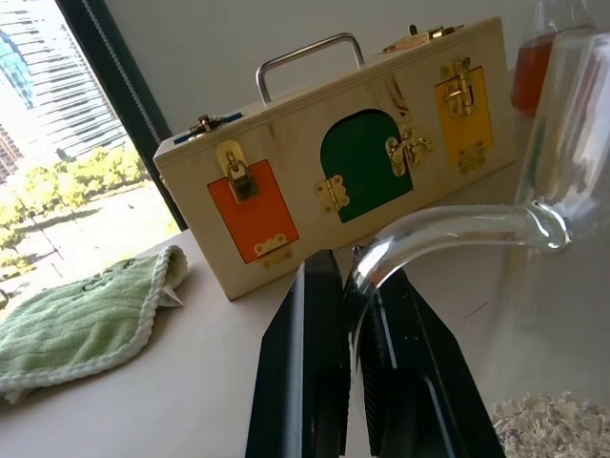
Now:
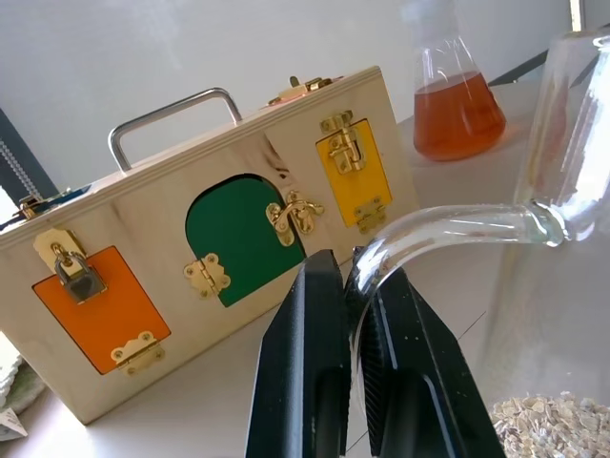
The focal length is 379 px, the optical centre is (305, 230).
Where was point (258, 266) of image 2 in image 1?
[373, 191]
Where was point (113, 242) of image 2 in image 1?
[267, 157]
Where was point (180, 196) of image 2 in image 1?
[321, 123]
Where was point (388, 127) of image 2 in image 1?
[500, 76]
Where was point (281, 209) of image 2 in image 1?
[398, 143]
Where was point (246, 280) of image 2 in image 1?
[362, 201]
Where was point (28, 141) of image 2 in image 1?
[151, 81]
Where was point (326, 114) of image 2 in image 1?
[448, 60]
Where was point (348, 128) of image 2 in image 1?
[465, 74]
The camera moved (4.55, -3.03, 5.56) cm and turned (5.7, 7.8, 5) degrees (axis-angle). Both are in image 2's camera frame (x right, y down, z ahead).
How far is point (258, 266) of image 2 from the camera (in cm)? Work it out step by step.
Same point in image 1: (373, 191)
Lens distortion: small
With the camera's turn undone = (373, 191) rotated by (-5.7, -7.8, -5) degrees = (319, 226)
Parallax in x = 319 - 258 = 61 px
Pixels from centre = 319 - 305 = 14 px
Depth = (focal length * move right - pixels from centre * move ahead) / parallax = (379 * 4.55 - 14 * 5.56) / 61 = (1724.45 - 77.84) / 61 = 1646.61 / 61 = 27.0 cm
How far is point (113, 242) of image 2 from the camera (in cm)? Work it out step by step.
Same point in image 1: (267, 157)
Lens distortion: small
With the camera's turn undone = (267, 157) rotated by (-5.7, -7.8, -5) degrees = (210, 200)
Parallax in x = 210 - 113 = 97 px
Pixels from centre = 210 - 305 = -95 px
Depth = (focal length * move right - pixels from centre * move ahead) / parallax = (379 * 4.55 - (-95) * 5.56) / 97 = (1724.45 - (-528.2)) / 97 = 2252.65 / 97 = 23.2 cm
